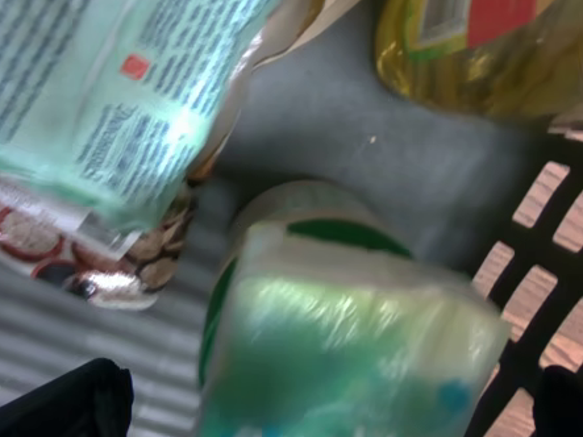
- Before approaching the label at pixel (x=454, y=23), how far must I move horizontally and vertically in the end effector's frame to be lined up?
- Right by 32 millimeters / up by 73 millimeters.
